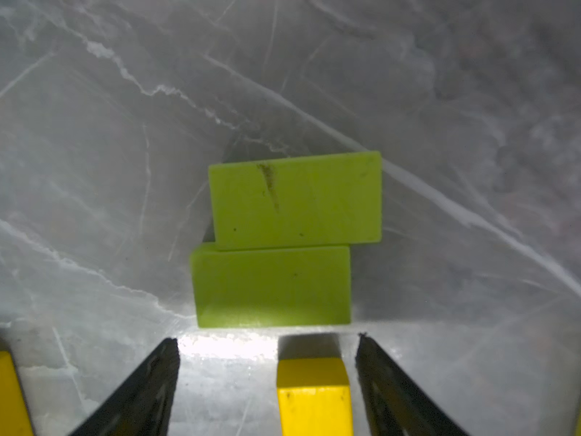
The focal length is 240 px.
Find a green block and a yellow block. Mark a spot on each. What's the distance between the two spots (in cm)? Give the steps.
Green block: at (296, 202), depth ≈ 8.7 cm
Yellow block: at (313, 391), depth ≈ 9.9 cm
Difference in the image plane ≈ 7.1 cm
Depth difference = 9.9 - 8.7 = 1.2 cm
Total distance = √(difference in the image plane² + depth difference²) = √(7.1² + 1.2²) = 7.2 cm
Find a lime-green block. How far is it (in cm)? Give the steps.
Position in the image: (279, 286)
Opposite edges: (193, 285), (350, 285)
Size in the image = 350 - 193 = 157 px
Real size ≈ 5.8 cm
Depth = focal length × real size / size in the image = 240 × 5.8 / 157 = 8.9 cm
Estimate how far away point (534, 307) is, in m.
0.102
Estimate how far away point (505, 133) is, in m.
0.093
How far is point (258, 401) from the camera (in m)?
0.118
